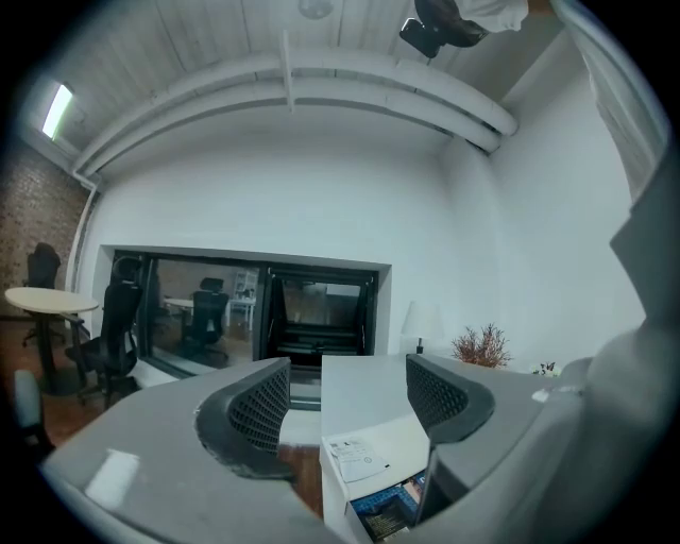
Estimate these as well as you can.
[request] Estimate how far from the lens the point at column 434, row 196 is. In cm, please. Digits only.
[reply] 118.1
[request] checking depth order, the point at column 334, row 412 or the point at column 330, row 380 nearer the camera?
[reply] point at column 334, row 412
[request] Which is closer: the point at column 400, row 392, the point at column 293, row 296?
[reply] point at column 400, row 392
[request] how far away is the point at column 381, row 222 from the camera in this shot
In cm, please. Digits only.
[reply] 108.3
